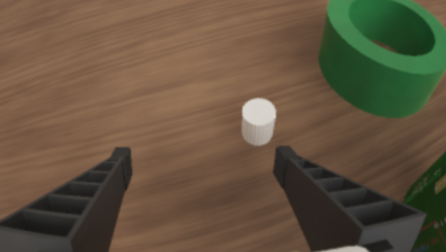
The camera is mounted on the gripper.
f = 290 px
1. The cap located at (x=259, y=121) is how far from the spot at (x=193, y=78) (mm)?
81
2. Am I right that the cap located at (x=259, y=121) is closer to the camera than the spot at (x=190, y=8), or not?
Yep
3. farther from camera: the spot at (x=17, y=172) or the spot at (x=395, y=37)?
spot at (x=395, y=37)
4. Is it the spot at (x=41, y=44) or the spot at (x=193, y=78) that's closer to the camera?
spot at (x=193, y=78)
5. Compute the depth of the spot at (x=250, y=62) in camera coordinates. (in mm)
242
6. Work out how far the spot at (x=356, y=78) is from the camera's viewpoint. (in mm)
191
